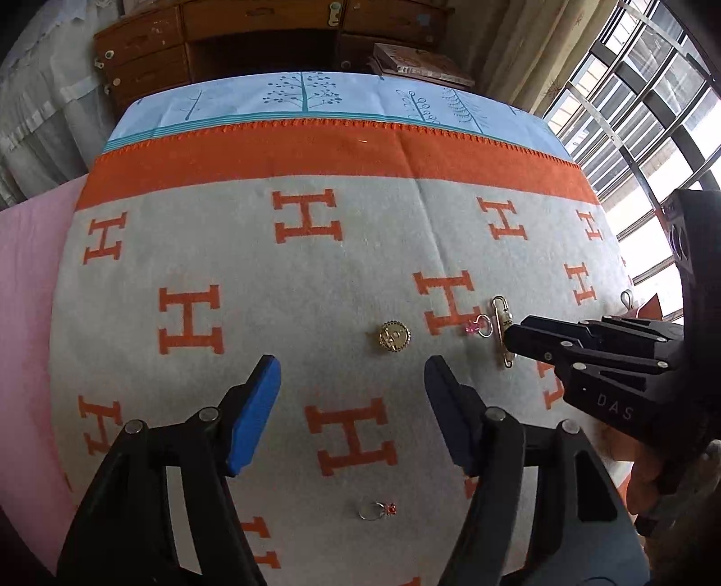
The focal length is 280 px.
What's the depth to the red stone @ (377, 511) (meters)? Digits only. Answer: 0.126
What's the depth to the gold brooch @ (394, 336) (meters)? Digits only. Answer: 0.165
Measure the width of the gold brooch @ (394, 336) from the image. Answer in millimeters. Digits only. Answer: 21
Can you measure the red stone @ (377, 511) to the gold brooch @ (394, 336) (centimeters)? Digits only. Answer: 11.5
